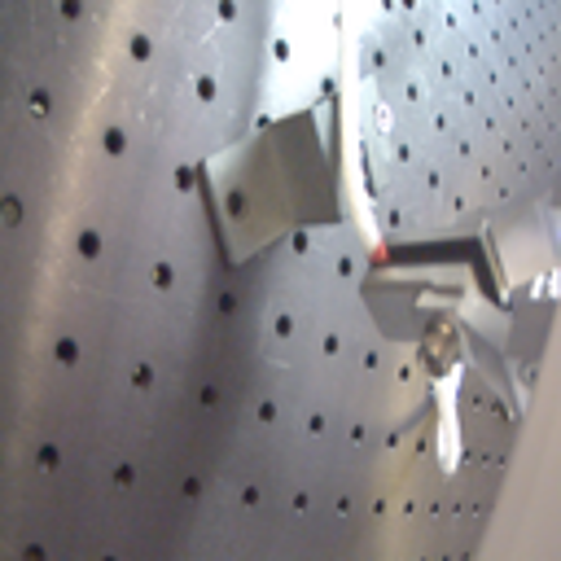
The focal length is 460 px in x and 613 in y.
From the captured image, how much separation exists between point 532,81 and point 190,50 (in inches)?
10.80

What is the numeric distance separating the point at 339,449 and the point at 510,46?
23.9cm

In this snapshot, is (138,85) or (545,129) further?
(545,129)

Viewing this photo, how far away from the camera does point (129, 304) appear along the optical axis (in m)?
0.135

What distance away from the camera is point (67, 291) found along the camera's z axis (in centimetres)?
12.3

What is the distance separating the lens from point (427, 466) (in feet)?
0.747

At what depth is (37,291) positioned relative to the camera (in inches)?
4.63

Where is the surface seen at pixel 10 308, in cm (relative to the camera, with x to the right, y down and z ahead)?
(-7.6, 0.5, 11.3)

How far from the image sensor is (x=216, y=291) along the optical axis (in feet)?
0.501

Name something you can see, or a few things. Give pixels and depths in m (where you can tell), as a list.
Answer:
- metal bracket [273,186]: 0.161 m
- cable [352,195]
- tabletop [133,418]: 0.136 m

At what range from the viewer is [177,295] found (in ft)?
0.473

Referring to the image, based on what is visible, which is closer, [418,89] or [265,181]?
[265,181]

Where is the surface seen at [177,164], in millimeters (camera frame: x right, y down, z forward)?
(-34, -29, 142)

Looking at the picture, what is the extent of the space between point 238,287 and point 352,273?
2.14 inches

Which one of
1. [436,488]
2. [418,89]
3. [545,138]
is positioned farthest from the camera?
[545,138]

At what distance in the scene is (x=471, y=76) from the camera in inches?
9.65

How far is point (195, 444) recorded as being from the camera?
0.489 feet

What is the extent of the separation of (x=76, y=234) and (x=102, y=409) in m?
0.040
